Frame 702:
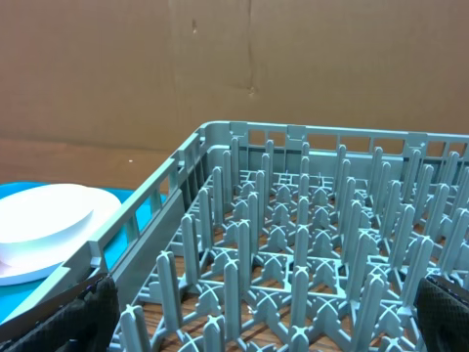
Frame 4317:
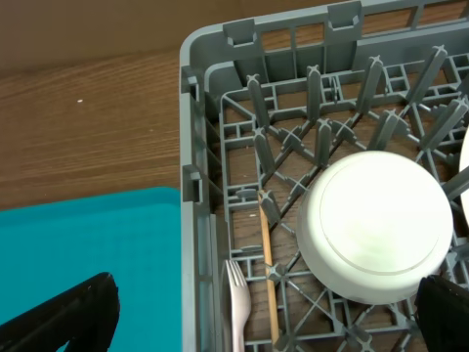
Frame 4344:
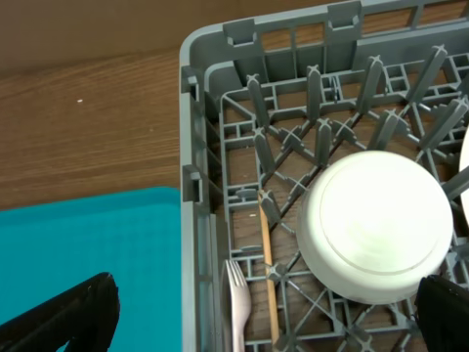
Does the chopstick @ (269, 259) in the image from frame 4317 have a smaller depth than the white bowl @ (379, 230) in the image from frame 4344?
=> nope
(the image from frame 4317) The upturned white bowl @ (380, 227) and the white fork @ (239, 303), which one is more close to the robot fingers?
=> the upturned white bowl
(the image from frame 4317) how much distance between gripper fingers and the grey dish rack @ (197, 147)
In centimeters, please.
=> 19.1 centimetres
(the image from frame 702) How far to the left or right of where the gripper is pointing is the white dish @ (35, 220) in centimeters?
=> left by 25.6 centimetres
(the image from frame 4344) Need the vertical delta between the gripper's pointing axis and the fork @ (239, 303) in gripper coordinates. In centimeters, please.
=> down by 13.5 centimetres
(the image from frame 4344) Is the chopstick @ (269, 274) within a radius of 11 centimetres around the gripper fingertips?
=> nope
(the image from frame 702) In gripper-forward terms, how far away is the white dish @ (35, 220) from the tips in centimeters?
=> 22.0 centimetres
